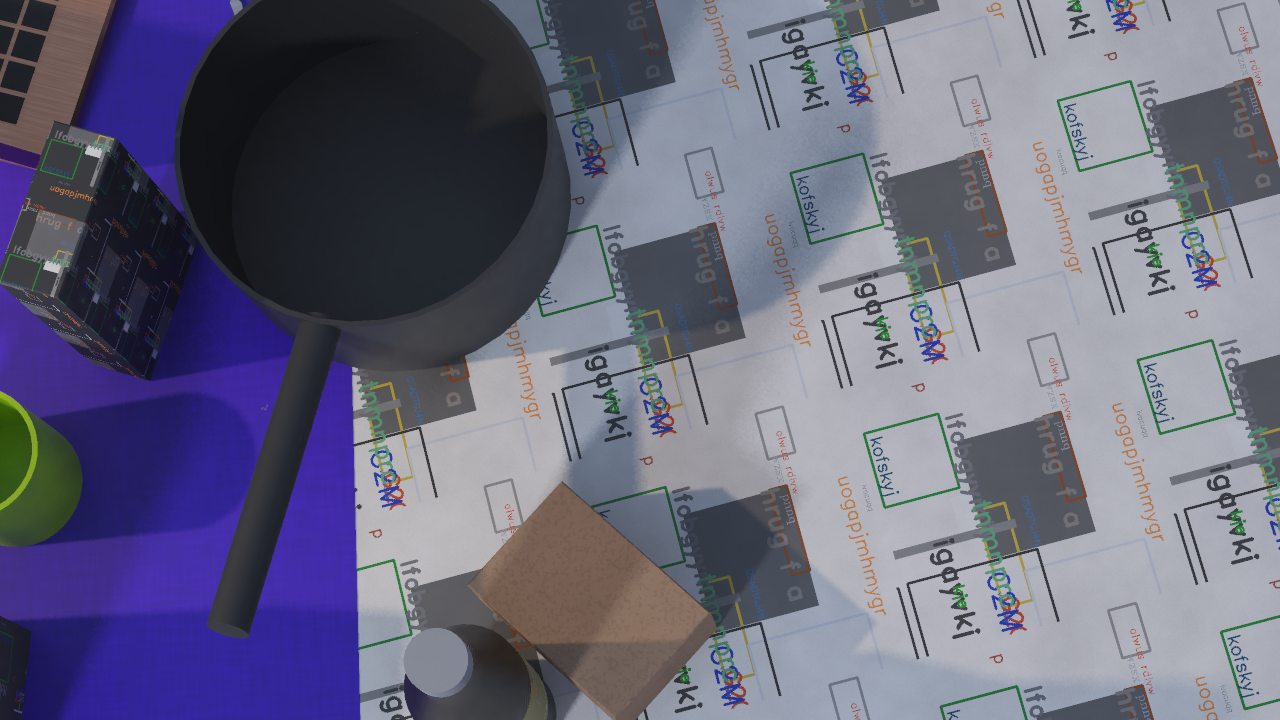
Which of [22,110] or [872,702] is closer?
[872,702]

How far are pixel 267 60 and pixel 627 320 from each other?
244 millimetres

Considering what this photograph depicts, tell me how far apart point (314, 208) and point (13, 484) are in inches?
8.86

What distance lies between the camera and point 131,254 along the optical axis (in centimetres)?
154.5

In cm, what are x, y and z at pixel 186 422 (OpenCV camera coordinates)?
(-25.0, 3.5, 162.9)

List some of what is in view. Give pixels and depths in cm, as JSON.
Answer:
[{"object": "pot", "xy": [366, 204], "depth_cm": 164.5}]

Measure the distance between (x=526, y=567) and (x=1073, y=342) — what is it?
0.323 meters

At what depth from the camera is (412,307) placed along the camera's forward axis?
1629mm

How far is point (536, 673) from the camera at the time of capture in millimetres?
1526

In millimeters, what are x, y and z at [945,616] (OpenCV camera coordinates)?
(163, 137, 1570)

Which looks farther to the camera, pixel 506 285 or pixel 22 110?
pixel 22 110

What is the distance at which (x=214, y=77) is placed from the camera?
1.575m

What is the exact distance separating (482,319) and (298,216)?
5.54 inches

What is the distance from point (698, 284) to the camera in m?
1.623

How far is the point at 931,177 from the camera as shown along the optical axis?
1626 millimetres

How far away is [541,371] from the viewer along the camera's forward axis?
1.619 m

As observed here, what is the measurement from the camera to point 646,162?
1.641 m
